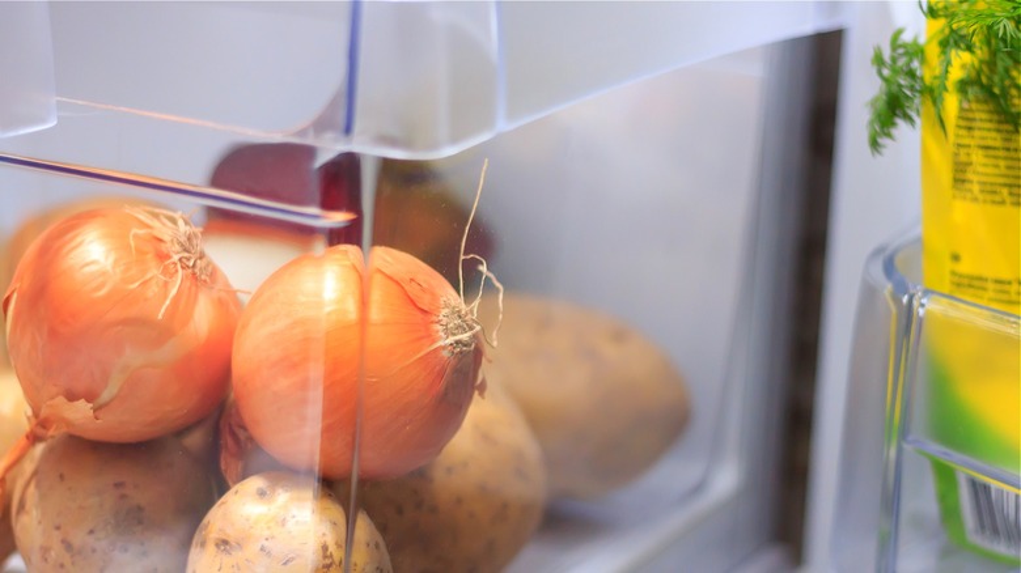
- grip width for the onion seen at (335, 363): 6.8 centimeters
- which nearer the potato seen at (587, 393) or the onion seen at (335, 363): the onion
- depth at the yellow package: 48.8 centimeters
